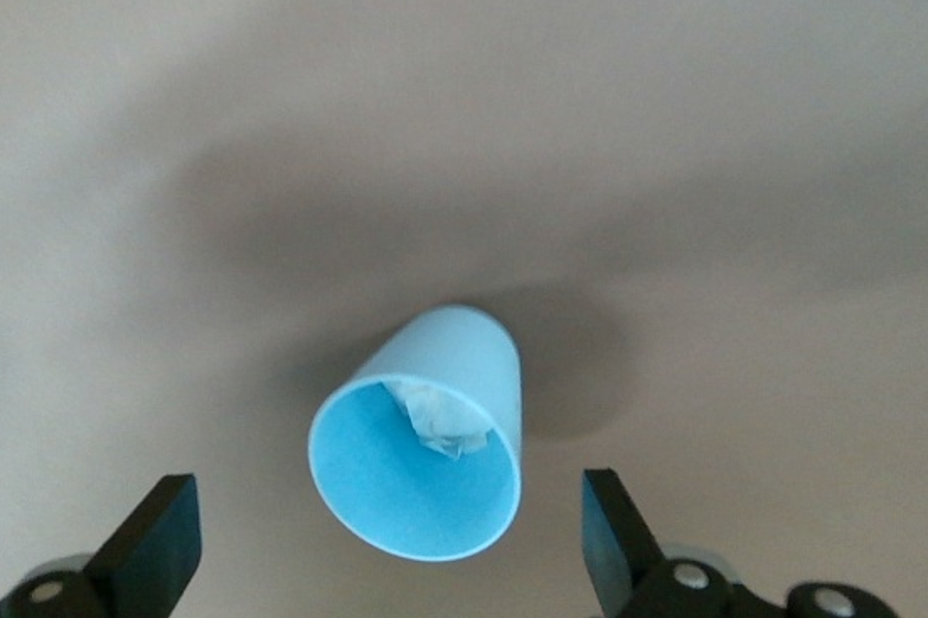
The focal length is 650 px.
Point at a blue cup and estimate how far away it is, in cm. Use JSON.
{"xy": [416, 445], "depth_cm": 25.8}
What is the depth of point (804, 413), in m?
0.269
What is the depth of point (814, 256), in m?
0.249
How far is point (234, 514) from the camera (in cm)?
35.2
